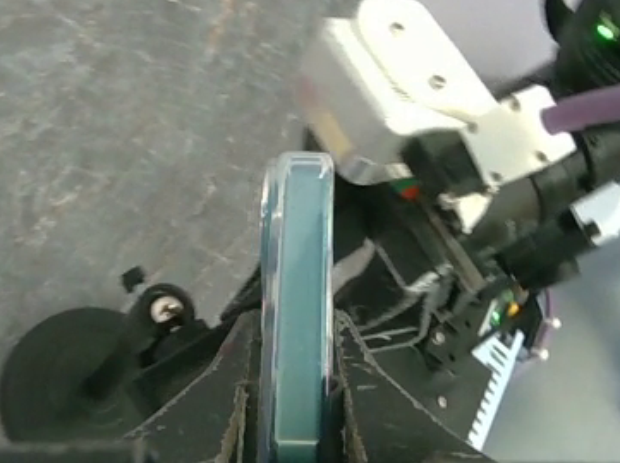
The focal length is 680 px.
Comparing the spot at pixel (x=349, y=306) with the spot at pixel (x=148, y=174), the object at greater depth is the spot at pixel (x=148, y=174).
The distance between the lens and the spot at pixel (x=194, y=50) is 60 cm.
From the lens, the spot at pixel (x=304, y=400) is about 10 cm away.
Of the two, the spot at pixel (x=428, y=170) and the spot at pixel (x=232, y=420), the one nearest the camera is the spot at pixel (x=232, y=420).
